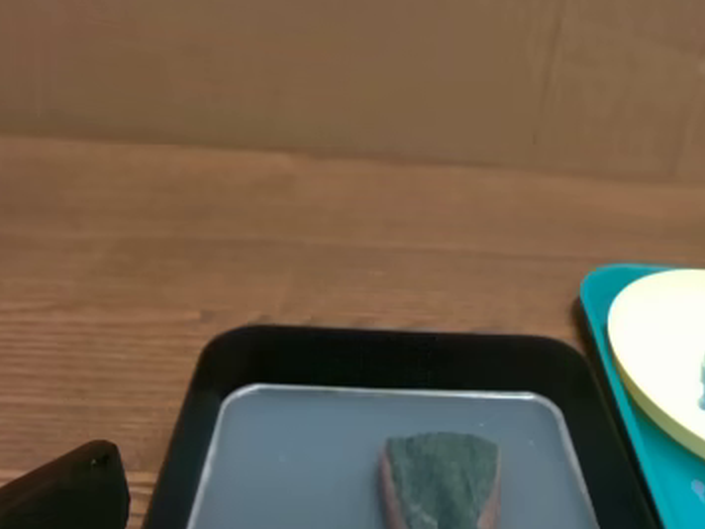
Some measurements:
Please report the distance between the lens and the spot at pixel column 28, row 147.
59.9 cm
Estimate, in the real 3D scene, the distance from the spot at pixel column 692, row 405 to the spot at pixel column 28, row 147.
56.5 cm
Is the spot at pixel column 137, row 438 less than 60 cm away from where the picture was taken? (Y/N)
Y
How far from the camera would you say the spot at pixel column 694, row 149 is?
59.3 cm
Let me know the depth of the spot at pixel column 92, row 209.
50.8 cm
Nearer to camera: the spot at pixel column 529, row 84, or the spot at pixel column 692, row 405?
the spot at pixel column 692, row 405
